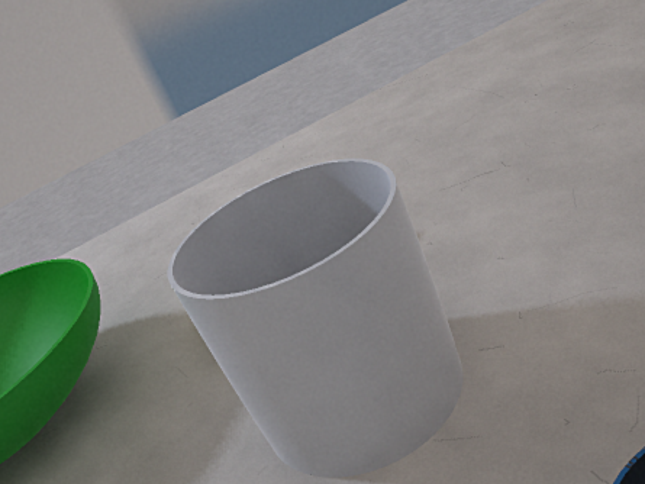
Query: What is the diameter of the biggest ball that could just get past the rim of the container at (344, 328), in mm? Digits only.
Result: 92
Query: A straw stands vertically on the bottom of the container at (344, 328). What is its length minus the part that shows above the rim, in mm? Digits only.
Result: 89
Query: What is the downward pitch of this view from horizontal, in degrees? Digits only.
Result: 26
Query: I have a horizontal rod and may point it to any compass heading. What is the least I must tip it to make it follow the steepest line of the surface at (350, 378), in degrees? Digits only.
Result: 89
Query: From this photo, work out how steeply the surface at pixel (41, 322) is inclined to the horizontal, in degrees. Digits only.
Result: 39
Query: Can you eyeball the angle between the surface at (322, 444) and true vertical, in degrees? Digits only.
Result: 2
